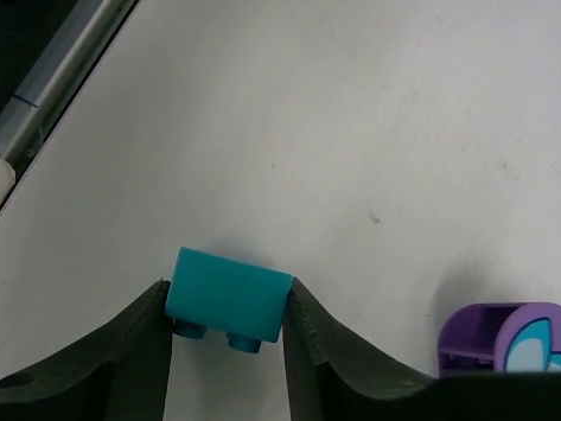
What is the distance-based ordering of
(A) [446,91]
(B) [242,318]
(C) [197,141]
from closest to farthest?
(B) [242,318] < (C) [197,141] < (A) [446,91]

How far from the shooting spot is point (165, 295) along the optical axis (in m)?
0.128

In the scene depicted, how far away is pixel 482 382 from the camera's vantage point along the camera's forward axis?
0.034 meters

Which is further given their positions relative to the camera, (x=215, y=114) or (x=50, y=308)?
(x=215, y=114)

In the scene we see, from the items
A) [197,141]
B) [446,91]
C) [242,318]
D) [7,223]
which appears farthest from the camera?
[446,91]

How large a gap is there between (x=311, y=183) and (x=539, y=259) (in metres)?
0.098

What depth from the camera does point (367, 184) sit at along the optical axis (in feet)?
0.594

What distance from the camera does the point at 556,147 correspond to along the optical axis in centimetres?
20.6

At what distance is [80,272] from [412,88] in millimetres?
145

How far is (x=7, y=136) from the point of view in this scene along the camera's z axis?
0.501 feet

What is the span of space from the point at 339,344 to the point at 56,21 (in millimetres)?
148

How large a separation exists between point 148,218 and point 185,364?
0.166 ft

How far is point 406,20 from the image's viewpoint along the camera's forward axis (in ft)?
0.660

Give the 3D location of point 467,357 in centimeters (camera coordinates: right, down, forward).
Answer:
(6.3, 4.9, 15.9)

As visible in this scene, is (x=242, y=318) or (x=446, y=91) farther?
(x=446, y=91)

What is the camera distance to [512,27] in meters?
0.214

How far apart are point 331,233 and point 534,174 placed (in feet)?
0.304

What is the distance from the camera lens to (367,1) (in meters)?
0.198

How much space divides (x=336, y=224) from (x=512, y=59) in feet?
0.366

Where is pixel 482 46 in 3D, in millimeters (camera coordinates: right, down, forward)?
(85, -69, 208)

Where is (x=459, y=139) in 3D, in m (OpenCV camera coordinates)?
(0.072, -0.028, 0.195)

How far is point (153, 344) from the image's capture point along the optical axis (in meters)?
0.108

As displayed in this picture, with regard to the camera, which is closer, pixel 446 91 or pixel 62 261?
pixel 62 261
